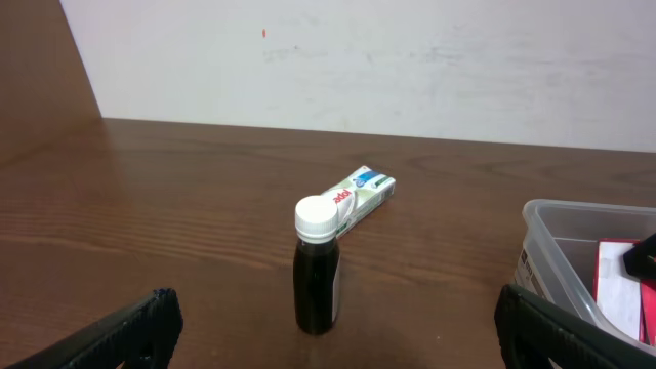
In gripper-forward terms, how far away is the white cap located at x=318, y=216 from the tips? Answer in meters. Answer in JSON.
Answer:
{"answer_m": 0.124}
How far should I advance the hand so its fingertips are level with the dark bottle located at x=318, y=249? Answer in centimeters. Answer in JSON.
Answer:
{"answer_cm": 11.9}
